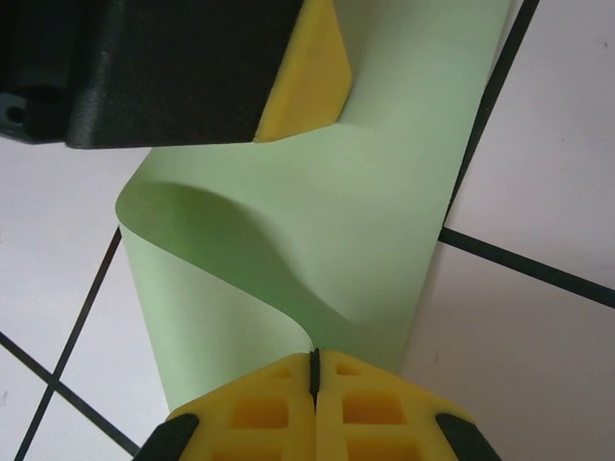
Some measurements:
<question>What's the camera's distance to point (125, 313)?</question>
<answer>131mm, roughly.</answer>
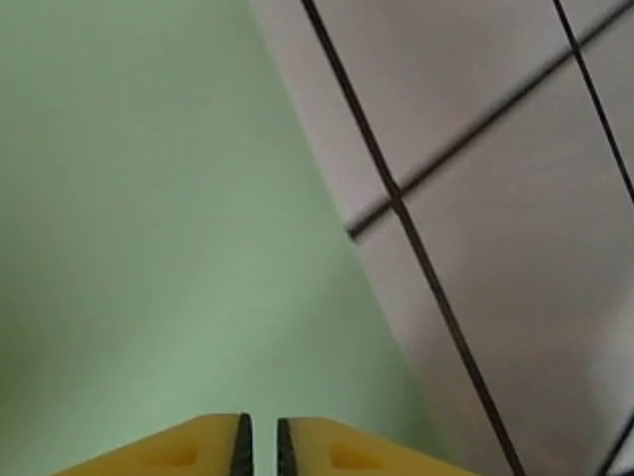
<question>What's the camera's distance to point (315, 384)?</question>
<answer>162mm, roughly.</answer>
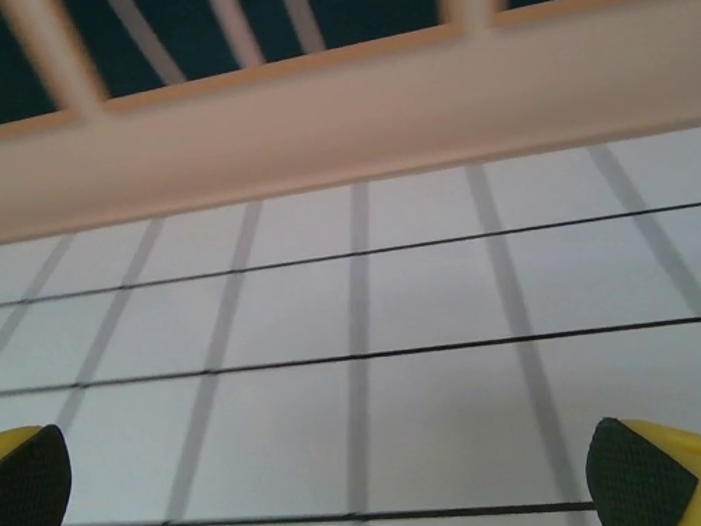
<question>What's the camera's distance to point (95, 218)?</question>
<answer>561mm, roughly.</answer>
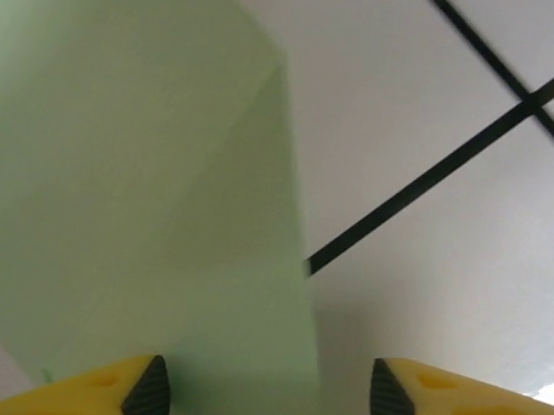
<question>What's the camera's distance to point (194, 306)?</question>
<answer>120mm, roughly.</answer>
